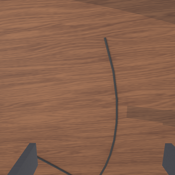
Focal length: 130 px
Seen from the camera, the spot at [61, 18] lies at a depth of twenty-one centimetres.
Seen from the camera, the spot at [98, 25] lies at a depth of twenty-one centimetres.
Seen from the camera, the spot at [41, 44] lies at a depth of twenty-two centimetres.
Seen from the camera, the spot at [148, 38] lies at a depth of twenty-one centimetres.
Seen from the camera, the spot at [77, 143] lies at a depth of twenty-six centimetres.
